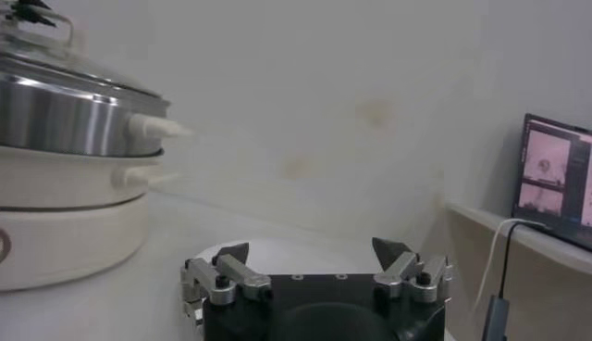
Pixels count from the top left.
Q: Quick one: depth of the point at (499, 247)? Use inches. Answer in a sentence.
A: It's about 22.6 in away.
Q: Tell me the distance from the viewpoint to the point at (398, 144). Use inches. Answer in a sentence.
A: The camera is 29.7 in from the point at (398, 144).
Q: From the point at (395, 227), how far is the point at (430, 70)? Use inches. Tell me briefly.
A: roughly 15.6 in
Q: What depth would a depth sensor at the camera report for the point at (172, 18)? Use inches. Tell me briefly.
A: 27.4 in.
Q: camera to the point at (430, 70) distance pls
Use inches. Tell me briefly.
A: 28.9 in, roughly.
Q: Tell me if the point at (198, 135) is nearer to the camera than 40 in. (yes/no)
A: yes
